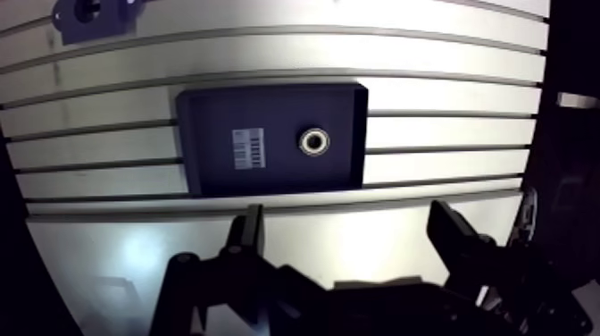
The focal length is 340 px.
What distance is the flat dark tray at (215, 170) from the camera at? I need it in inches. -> The estimated depth of the flat dark tray at (215, 170) from the camera is 16.2 inches.
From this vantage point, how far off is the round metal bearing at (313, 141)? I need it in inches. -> The camera depth at the round metal bearing at (313, 141) is 15.9 inches.
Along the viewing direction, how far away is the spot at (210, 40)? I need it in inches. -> The estimated depth of the spot at (210, 40) from the camera is 13.9 inches.
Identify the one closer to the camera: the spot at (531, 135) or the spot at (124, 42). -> The spot at (531, 135) and the spot at (124, 42) differ in depth, and the closer of them is the spot at (124, 42).
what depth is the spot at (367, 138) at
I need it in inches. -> Along the camera's viewing axis, the spot at (367, 138) is 16.4 inches out.
